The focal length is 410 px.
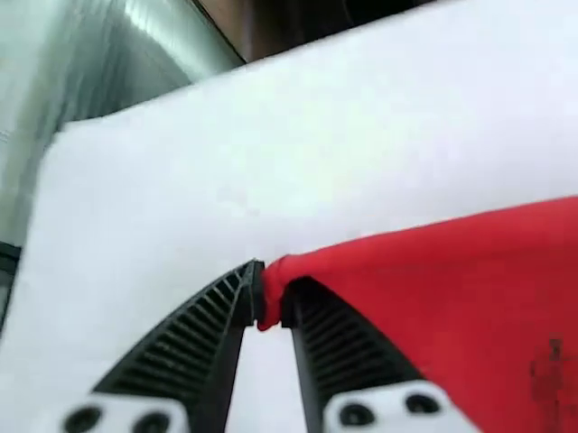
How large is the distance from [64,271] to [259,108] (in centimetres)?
30.8

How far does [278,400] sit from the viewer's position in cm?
32.8

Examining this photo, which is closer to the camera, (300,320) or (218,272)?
(300,320)

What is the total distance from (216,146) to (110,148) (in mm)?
181

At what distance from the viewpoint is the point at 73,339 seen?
445mm

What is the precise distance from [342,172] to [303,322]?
301 mm

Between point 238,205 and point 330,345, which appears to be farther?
point 238,205

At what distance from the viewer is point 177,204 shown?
46.9cm

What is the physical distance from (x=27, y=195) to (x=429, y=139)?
608 millimetres

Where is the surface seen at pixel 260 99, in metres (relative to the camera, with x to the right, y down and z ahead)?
(-0.034, -0.139, 0.488)

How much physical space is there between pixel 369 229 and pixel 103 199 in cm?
35.3

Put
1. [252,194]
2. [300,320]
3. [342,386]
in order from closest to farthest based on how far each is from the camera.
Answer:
[342,386], [300,320], [252,194]

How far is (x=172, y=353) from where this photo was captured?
3.62 inches

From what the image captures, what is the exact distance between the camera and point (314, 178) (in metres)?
0.407

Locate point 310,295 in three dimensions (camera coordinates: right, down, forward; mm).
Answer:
(6, 23, 120)

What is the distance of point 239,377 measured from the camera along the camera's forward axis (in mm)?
349

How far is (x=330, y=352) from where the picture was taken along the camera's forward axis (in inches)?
3.73

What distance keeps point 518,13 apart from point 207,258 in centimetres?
38.8

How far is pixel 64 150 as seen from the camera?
610mm

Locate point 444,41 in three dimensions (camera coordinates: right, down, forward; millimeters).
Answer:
(158, -176, 414)

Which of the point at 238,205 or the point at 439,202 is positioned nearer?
the point at 439,202

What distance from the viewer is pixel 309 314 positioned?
111mm

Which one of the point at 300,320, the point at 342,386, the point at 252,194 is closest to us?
the point at 342,386
